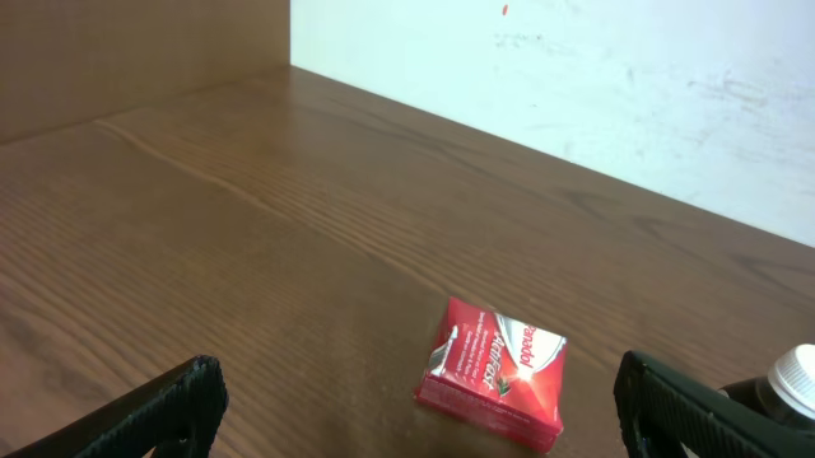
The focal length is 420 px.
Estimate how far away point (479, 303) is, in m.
0.34
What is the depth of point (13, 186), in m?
0.37
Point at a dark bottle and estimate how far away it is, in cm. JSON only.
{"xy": [777, 395], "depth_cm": 19.5}
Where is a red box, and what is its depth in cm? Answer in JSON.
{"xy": [493, 373], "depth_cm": 24.9}
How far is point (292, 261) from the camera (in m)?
0.35
